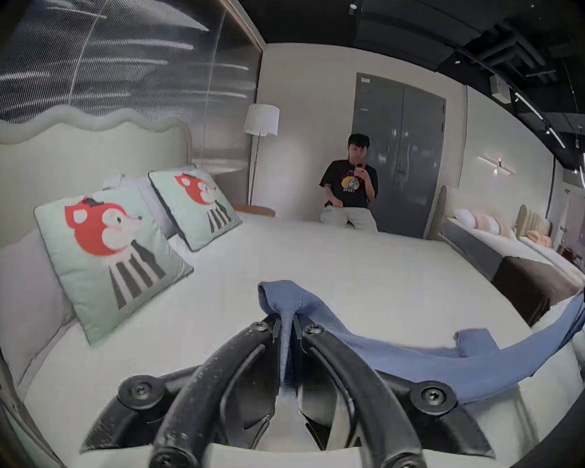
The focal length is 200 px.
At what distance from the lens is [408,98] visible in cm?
206.0

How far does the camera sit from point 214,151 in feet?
5.571

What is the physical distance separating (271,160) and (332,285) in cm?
237.7

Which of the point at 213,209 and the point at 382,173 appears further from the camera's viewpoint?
the point at 382,173

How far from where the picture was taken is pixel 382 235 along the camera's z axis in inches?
46.61

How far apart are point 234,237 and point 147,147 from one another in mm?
736

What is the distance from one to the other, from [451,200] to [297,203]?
235.3 cm

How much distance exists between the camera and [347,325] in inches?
18.66

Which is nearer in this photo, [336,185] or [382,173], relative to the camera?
[336,185]

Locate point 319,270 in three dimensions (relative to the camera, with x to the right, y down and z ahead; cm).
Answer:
(10.3, 13.7, 73.2)

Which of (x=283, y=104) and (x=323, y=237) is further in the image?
(x=283, y=104)

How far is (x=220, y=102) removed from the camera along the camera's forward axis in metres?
1.581

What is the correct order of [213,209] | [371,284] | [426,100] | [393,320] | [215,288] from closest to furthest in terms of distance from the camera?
[393,320] < [215,288] < [371,284] < [213,209] < [426,100]

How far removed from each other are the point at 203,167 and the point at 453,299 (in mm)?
1937

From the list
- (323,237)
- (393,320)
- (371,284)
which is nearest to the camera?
(393,320)

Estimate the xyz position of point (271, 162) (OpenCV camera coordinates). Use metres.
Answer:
(-0.297, -1.020, 2.650)

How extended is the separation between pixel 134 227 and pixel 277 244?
0.601 metres

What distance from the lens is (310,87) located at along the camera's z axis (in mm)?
2237

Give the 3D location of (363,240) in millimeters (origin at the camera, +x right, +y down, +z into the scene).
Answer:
(401, 37, 1069)

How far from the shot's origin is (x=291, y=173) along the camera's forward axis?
2666 mm

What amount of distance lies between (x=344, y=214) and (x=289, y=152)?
1519 millimetres

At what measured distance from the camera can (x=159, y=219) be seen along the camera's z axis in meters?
0.748

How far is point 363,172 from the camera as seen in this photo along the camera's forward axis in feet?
4.938
